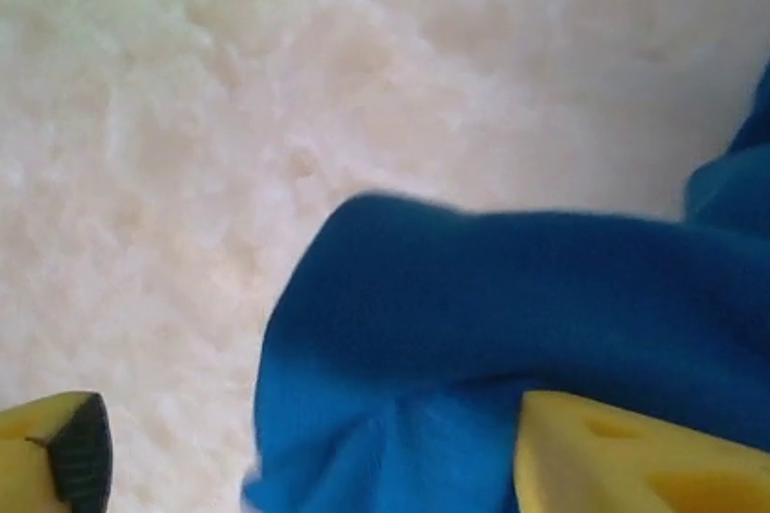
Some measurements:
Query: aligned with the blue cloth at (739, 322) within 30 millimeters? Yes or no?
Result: No.
